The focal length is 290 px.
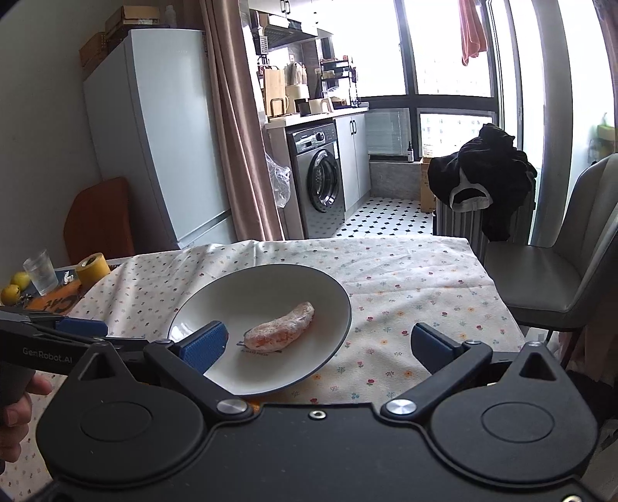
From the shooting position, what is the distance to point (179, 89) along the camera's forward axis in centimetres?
90.2

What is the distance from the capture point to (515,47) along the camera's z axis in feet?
3.49

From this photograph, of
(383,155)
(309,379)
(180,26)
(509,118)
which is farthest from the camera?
(383,155)

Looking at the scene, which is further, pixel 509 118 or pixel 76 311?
pixel 509 118

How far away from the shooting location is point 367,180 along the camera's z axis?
2.76 metres

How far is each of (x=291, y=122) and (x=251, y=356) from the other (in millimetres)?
1510

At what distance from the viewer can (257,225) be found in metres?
1.33

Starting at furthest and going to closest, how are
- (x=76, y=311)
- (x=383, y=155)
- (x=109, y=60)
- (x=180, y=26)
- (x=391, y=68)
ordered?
(x=383, y=155), (x=391, y=68), (x=180, y=26), (x=109, y=60), (x=76, y=311)

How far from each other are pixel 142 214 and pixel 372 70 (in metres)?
2.45

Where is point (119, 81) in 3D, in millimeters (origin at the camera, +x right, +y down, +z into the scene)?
(-756, -662, 753)

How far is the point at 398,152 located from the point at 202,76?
2.14 meters

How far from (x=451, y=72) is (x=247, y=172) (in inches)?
83.50

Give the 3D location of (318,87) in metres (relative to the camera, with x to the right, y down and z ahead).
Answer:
(0.015, -1.662, 2.525)

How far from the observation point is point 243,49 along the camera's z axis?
1.03 m

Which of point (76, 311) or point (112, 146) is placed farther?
point (112, 146)

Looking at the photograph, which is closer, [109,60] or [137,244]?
[109,60]

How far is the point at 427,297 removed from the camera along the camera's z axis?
342 millimetres

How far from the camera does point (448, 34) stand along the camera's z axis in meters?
1.77

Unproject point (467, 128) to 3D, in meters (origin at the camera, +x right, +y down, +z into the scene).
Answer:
(1.405, -1.187, 2.250)

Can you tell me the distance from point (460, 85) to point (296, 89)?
1.47 m

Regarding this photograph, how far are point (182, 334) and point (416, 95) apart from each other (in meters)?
2.73

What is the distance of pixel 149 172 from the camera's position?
908 millimetres

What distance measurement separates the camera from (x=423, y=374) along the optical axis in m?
0.25
